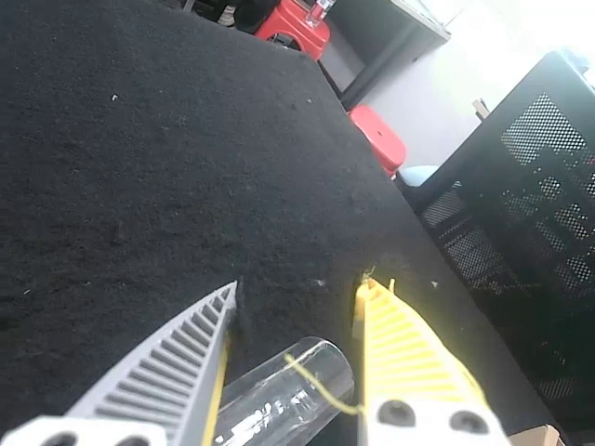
1. Between the spot at pixel column 378, row 377 and the spot at pixel column 591, row 151, which is further from where the shot was taken?
spot at pixel column 591, row 151
2. Guess how far the spot at pixel column 505, row 406 is from the lens. (Unit: metres) Leave out the unit.
0.350
3. Relative to the camera, is the spot at pixel column 576, row 208 farther off than the spot at pixel column 256, row 332? (yes/no)
Yes.
4. Tell me how far it is between the spot at pixel column 360, row 57 and the spot at pixel column 256, row 332. (Unit: metres) Leave out the unit.
1.474
5. How far off is the spot at pixel column 360, row 57 from whoever took this picture in metres? Leave out the unit.
1.533
